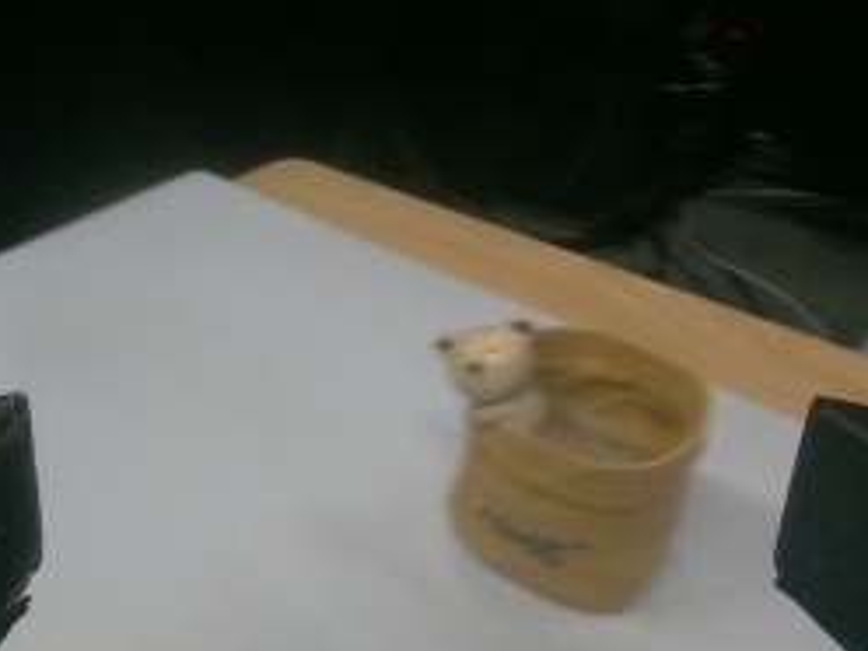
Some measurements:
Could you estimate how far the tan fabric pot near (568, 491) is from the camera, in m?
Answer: 0.240 m
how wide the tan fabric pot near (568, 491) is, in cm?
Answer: 6.9 cm
